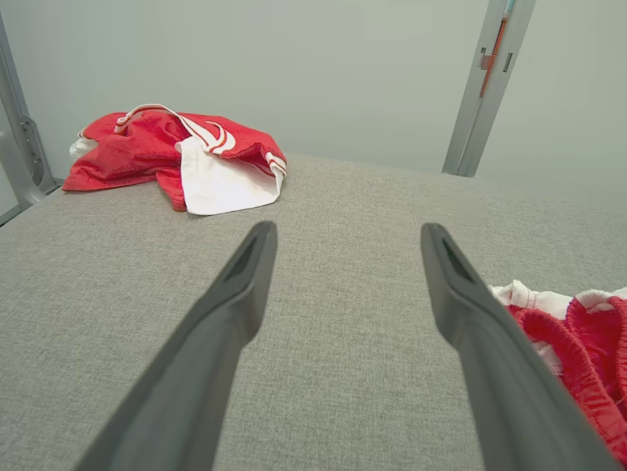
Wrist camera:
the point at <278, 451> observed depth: 193 mm
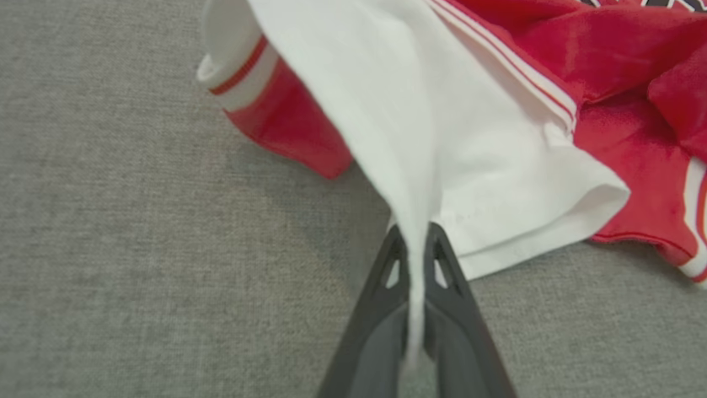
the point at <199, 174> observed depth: 131 mm
